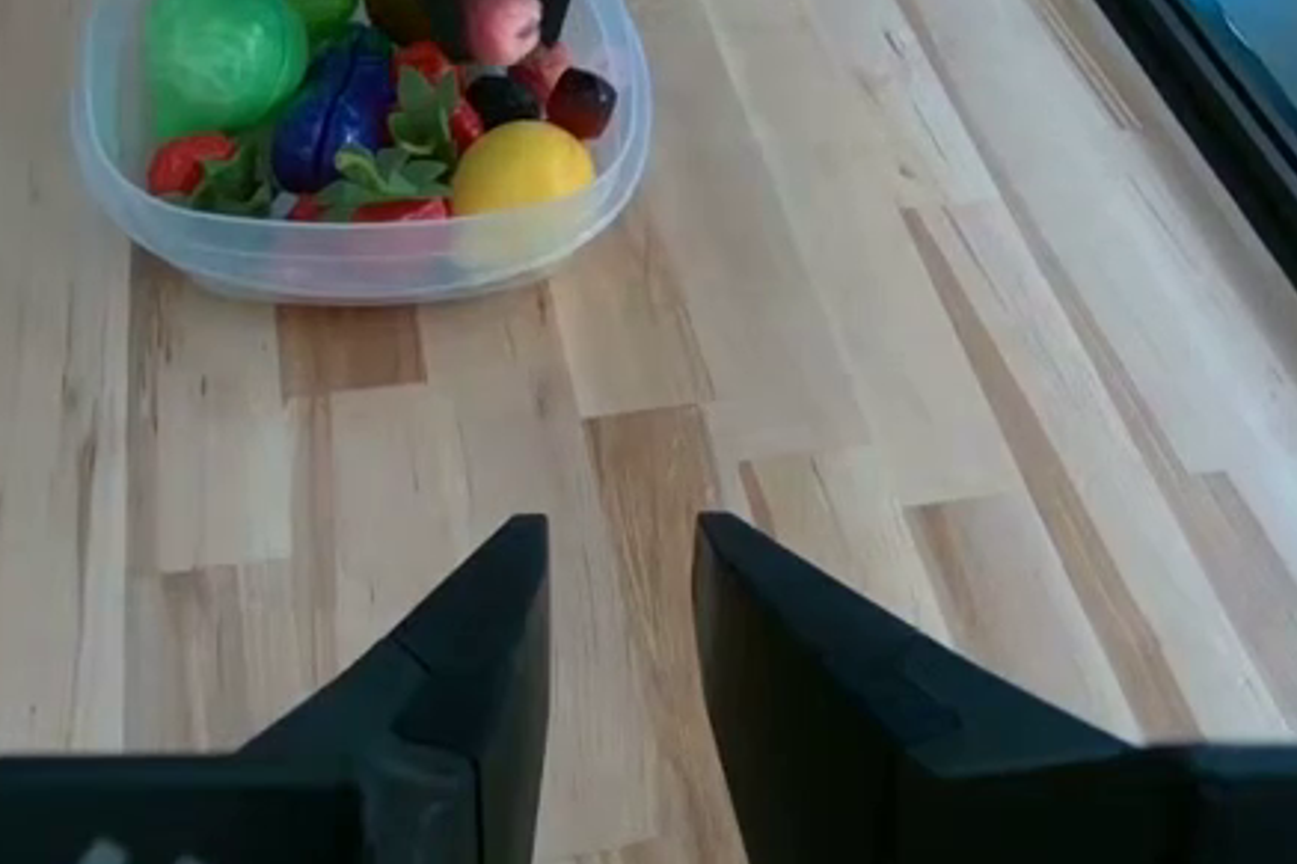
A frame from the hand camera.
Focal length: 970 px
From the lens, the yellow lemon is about 28 cm away.
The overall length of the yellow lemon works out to 4 cm.
